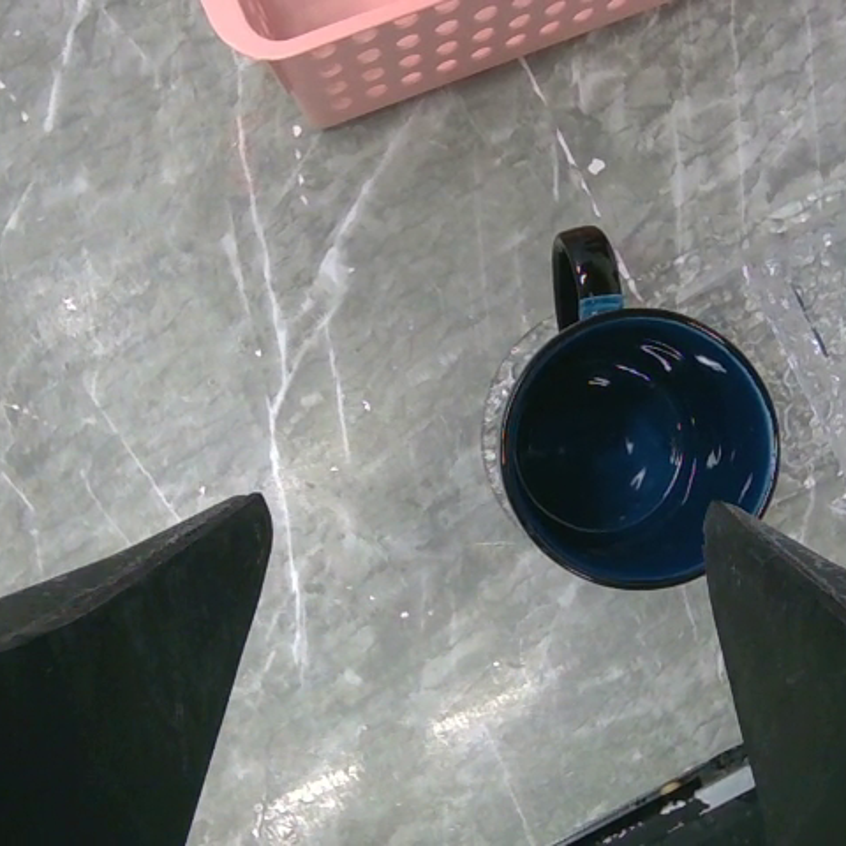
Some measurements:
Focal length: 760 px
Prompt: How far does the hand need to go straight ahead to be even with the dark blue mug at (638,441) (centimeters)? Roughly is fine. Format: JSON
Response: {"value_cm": 12}

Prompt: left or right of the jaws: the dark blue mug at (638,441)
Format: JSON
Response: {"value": "right"}

